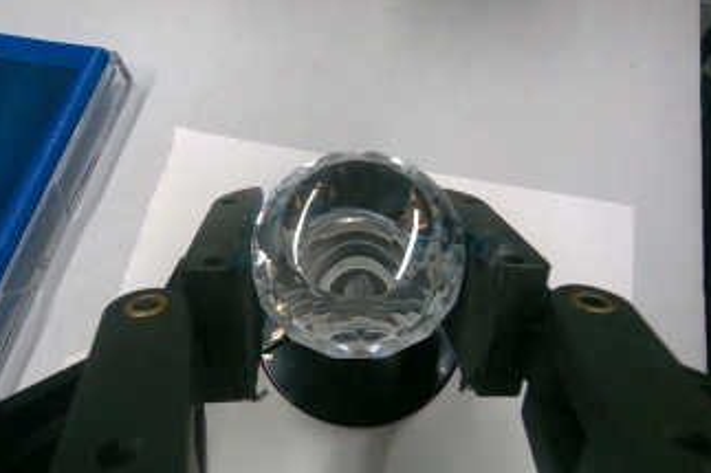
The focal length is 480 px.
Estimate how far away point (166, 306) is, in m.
0.078
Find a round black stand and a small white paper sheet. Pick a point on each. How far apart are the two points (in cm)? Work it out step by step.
Round black stand: at (355, 392), depth ≈ 11.0 cm
Small white paper sheet: at (436, 469), depth ≈ 12.0 cm
Gap in the image plane ≈ 3.1 cm
Depth gap = 12.0 − 11.0 = 1.0 cm
Distance = √(gap in the image plane² + depth gap²) = √(3.1² + 1.0²) = 3.3 cm
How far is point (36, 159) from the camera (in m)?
0.142
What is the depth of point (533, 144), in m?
0.150
